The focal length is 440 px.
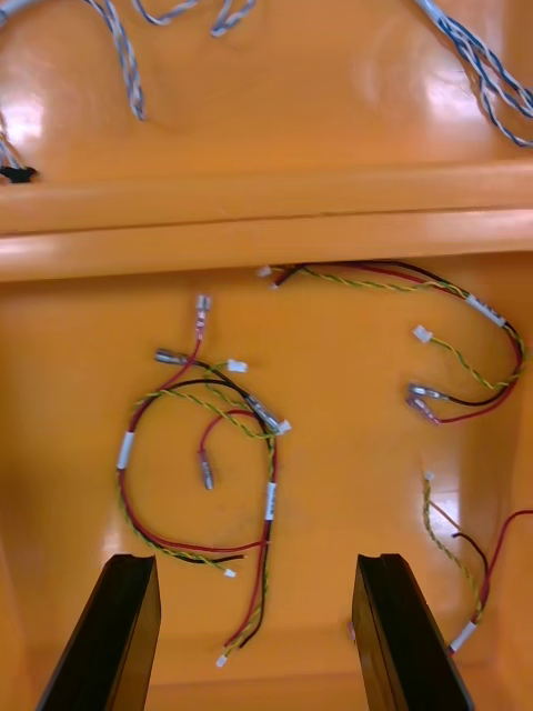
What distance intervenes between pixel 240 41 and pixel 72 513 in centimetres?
25.2

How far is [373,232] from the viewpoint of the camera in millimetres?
150

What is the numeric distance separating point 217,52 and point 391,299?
0.137 meters

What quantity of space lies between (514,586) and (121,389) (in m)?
0.259

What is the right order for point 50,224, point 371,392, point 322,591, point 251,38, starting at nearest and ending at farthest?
point 50,224 → point 251,38 → point 371,392 → point 322,591

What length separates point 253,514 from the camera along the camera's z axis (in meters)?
0.251

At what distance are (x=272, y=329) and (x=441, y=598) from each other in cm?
20.4

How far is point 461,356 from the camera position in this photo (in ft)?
0.752

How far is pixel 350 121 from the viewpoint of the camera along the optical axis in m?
0.198

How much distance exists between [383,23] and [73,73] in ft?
0.445

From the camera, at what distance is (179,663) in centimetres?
27.8

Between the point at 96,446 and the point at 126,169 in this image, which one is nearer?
the point at 126,169

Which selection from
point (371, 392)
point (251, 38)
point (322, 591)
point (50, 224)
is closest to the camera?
point (50, 224)

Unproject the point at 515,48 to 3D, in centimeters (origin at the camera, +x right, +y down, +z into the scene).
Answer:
(11.4, -13.5, 19.1)

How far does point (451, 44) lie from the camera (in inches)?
7.49

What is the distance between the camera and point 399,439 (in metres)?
0.241

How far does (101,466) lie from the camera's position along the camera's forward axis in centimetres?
23.9

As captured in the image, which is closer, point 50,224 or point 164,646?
point 50,224

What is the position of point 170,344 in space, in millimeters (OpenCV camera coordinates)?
(-44, -5, 222)

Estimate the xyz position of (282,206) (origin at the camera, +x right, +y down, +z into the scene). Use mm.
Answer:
(9, -50, 147)

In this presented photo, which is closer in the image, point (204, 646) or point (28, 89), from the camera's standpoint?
point (28, 89)

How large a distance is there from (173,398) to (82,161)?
0.120 m

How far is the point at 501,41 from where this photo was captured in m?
0.190
